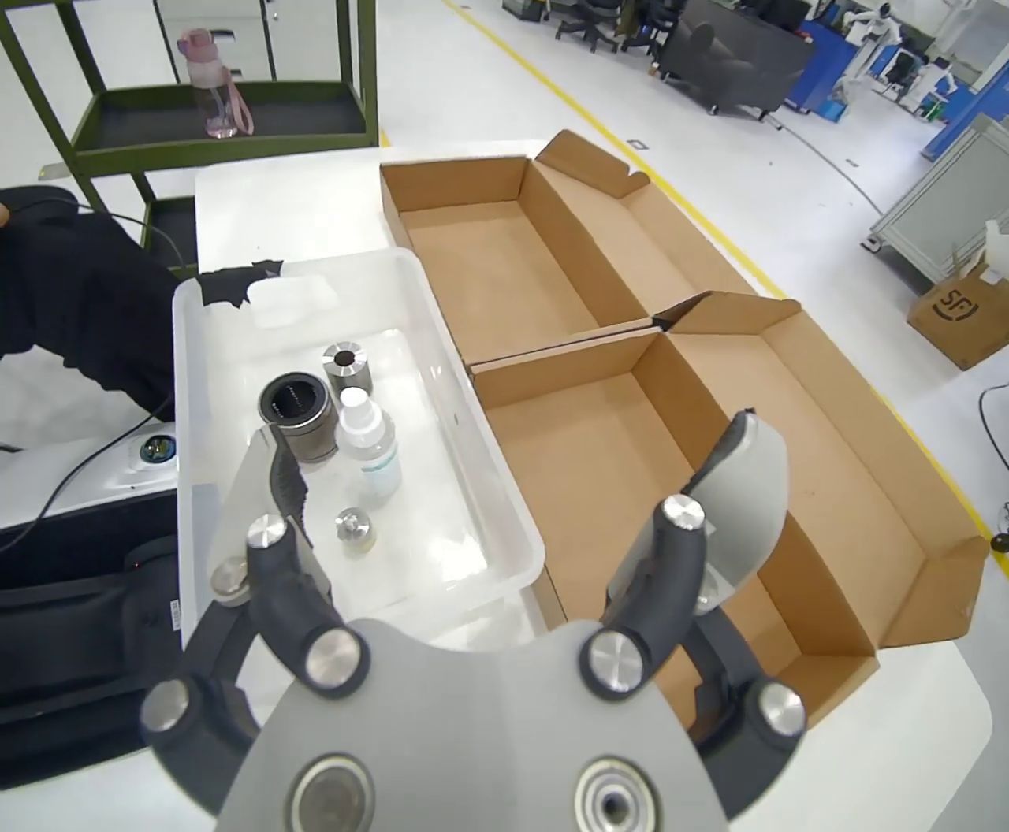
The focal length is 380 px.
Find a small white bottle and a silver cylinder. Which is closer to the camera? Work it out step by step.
Small white bottle: at (366, 432), depth: about 23.1 cm
Silver cylinder: at (344, 362), depth: about 34.2 cm
Compare the depths: 23.1 < 34.2
Closer to the camera: small white bottle
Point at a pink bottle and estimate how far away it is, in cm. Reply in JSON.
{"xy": [225, 113], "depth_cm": 83.0}
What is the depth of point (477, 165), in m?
0.501
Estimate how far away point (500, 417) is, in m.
0.376
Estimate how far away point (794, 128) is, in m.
2.651
